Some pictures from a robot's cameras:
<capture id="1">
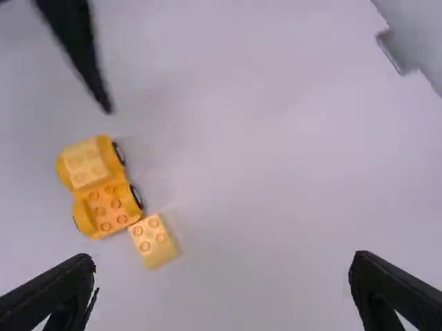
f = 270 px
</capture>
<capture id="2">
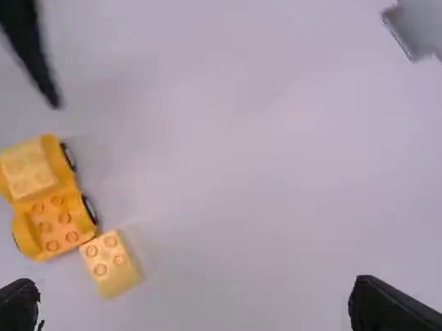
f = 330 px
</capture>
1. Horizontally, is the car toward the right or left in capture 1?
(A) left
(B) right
(A) left
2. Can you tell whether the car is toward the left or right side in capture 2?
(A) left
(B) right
(A) left
